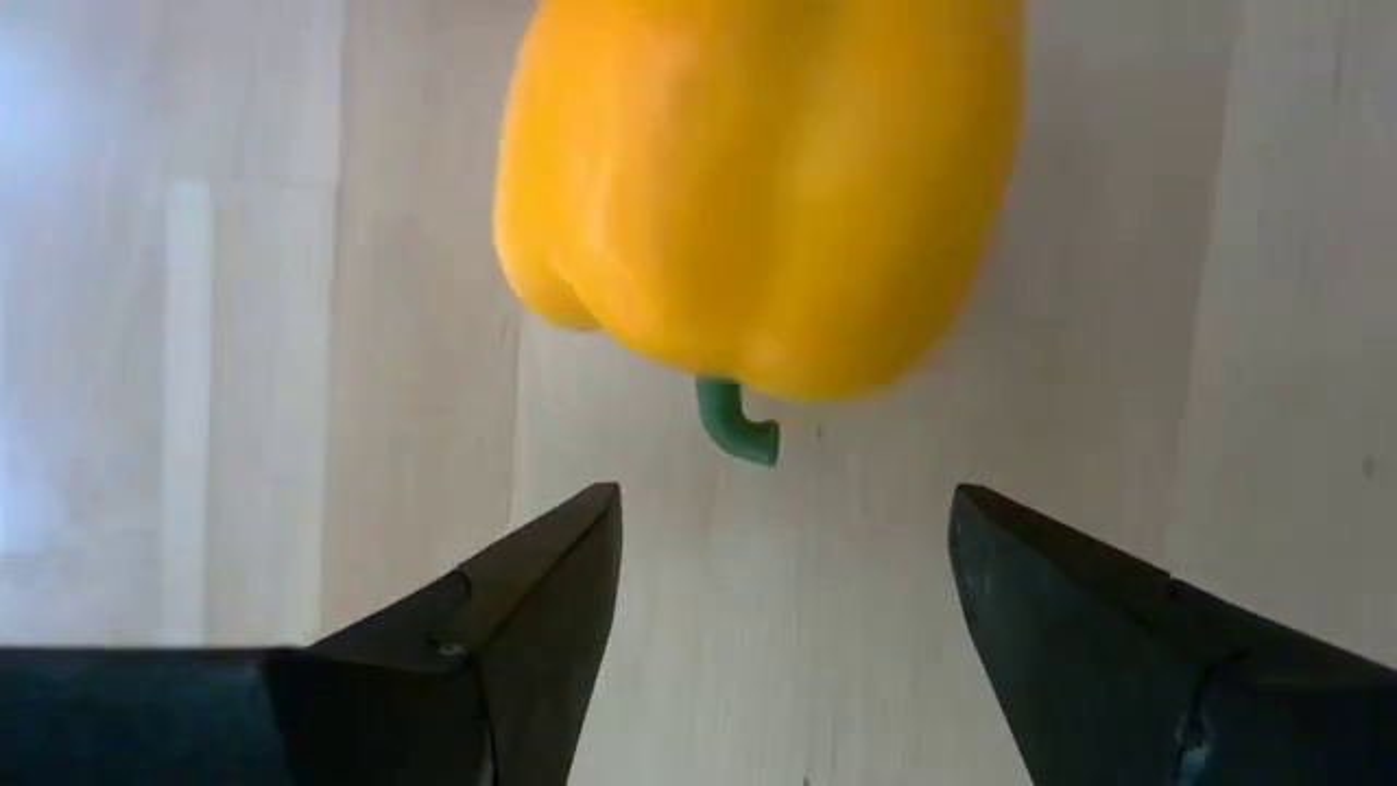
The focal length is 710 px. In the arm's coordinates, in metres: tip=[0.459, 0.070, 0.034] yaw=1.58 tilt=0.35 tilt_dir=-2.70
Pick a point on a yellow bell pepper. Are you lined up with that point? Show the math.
Yellow bell pepper: pixel (762, 186)
Where the gripper would land: (782, 483)
Offset right in the image ~ 0.001 m
Offset up in the image ~ 0.043 m
Image right, in the arm's axes = (cos(yaw), sin(yaw)) = (cos(1.58), sin(1.58)) = (-0.009, 1.000)
Image up, in the arm's axes = (-sin(yaw), cos(yaw)) = (-1.000, -0.009)
Move = offset right * image right + offset up * image up = 0.001 * (-0.009, 1.000) + 0.043 * (-1.000, -0.009) = (-0.043, 0.001) m
Target = tip + move = (0.459, 0.070) + (-0.043, 0.001) = (0.416, 0.071) m
Distance to move = sqrt((-0.043)**2 + 0.001**2) = 0.043 m
Lined up (within 0.02 m)? 0.043 >= 0.02, so no
